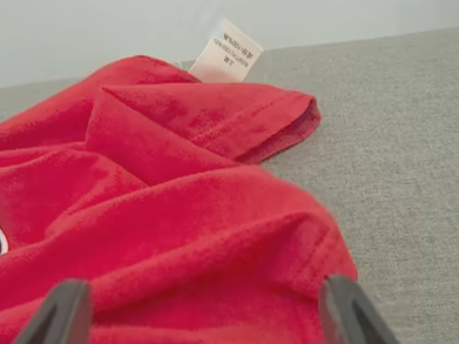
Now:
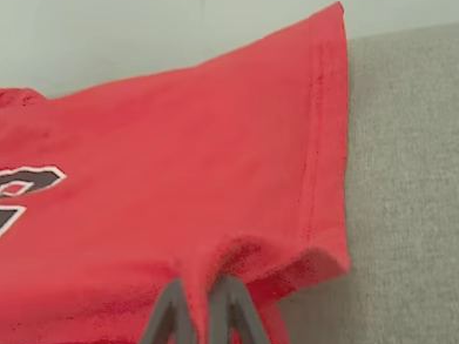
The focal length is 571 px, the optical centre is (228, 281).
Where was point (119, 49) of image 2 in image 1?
[54, 63]
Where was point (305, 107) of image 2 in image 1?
hidden
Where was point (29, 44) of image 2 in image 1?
out of view
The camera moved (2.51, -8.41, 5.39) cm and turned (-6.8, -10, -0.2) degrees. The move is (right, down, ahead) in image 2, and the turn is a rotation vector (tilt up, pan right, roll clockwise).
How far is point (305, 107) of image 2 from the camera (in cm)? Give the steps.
In image 1: hidden, so can't triangulate
Depth ≈ 26.9 cm
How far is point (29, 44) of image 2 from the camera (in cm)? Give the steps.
In image 1: out of view, so can't triangulate
Depth ≈ 55.6 cm
